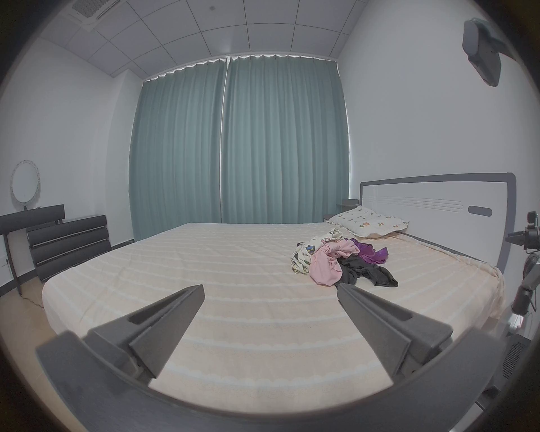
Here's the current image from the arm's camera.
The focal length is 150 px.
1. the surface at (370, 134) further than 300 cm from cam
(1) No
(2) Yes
1
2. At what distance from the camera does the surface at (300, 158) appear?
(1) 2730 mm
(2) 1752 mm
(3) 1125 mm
2
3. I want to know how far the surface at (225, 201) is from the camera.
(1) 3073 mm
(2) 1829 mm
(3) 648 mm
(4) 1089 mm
2
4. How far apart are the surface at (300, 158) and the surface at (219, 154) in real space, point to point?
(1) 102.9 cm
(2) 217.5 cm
1
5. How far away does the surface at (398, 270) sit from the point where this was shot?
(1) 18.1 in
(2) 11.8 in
1
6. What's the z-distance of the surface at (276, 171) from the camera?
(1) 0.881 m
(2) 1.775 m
2
